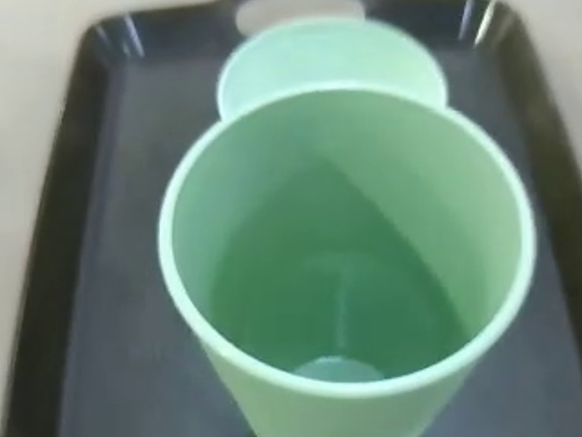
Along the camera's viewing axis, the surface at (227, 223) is 18.6 cm out.
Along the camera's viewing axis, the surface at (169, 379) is 29.7 cm out.
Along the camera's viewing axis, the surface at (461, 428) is 27.9 cm out.
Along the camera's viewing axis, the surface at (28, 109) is 41.0 cm out.
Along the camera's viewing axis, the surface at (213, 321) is 18.9 cm out.
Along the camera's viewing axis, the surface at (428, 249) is 21.0 cm out.
